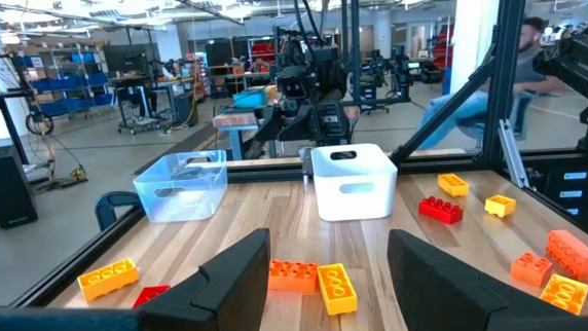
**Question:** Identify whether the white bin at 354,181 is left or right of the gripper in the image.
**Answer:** right

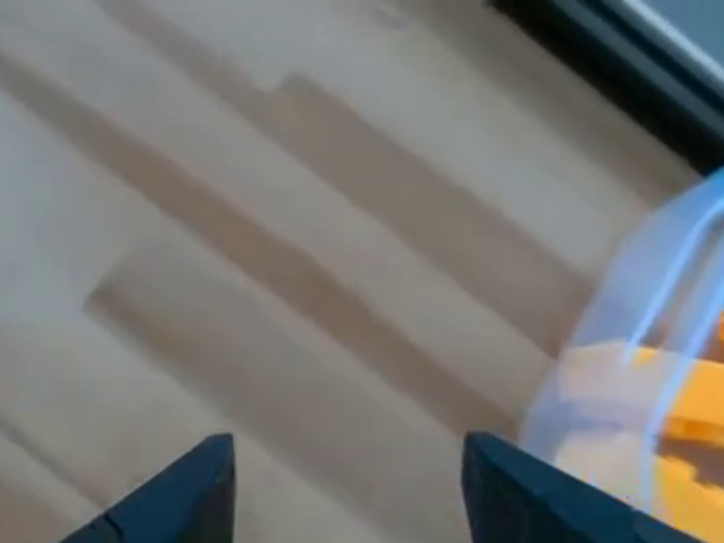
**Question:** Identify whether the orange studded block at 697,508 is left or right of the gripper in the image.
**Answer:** right

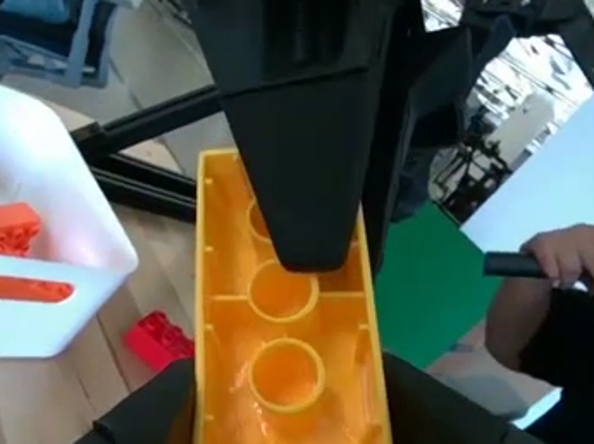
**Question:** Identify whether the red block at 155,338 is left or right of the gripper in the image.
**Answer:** left

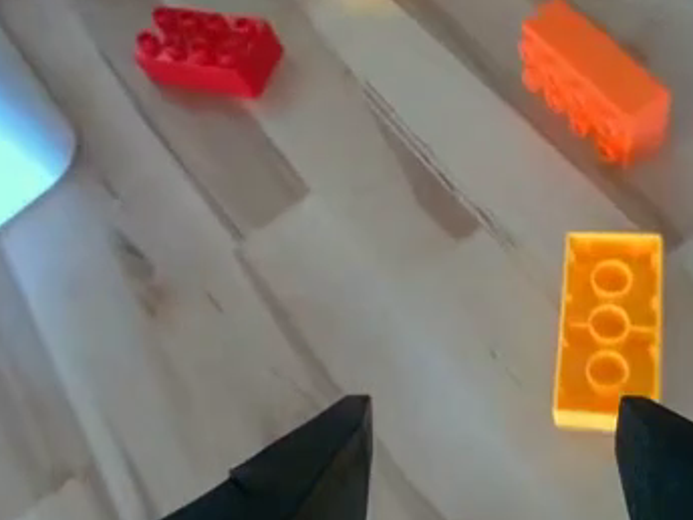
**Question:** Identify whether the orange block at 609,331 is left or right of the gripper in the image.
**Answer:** right

